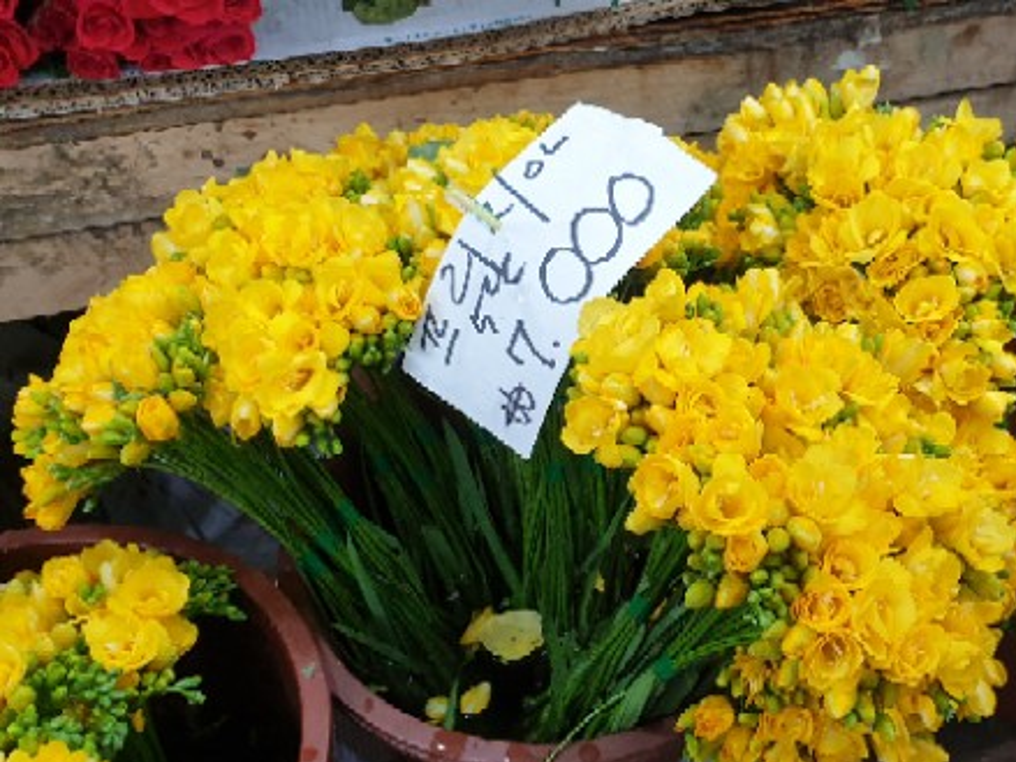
Looking at the spot at pixel (63, 582) and the spot at pixel (385, 96), what sits nearer the lens is the spot at pixel (63, 582).
Relative to the camera, the spot at pixel (665, 378) sits at a depth of 88.1 cm.
A straight line from the price tag on stick at (547, 262) to the spot at pixel (63, 582) would be 29.8 cm long.
The price tag on stick at (547, 262) has a depth from the camera of 95.5 cm.
A straight line from the spot at pixel (665, 378) to the spot at pixel (385, 96) would be 50.7 cm long.
